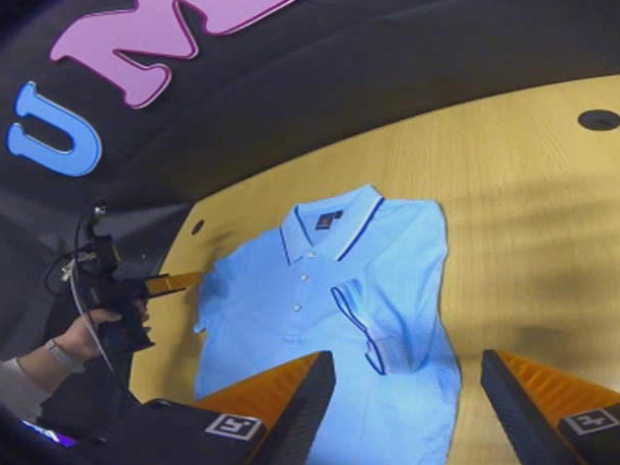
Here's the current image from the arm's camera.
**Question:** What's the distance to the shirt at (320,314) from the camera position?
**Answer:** Looks like 0.395 meters.

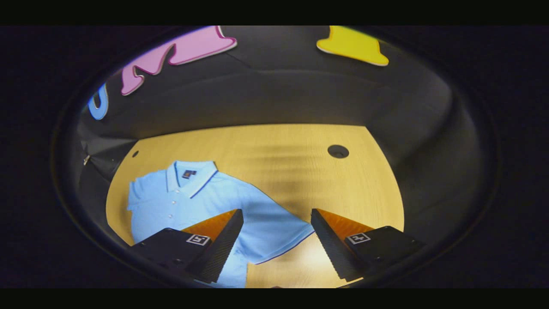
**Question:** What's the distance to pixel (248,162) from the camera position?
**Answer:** Looks like 0.362 meters.

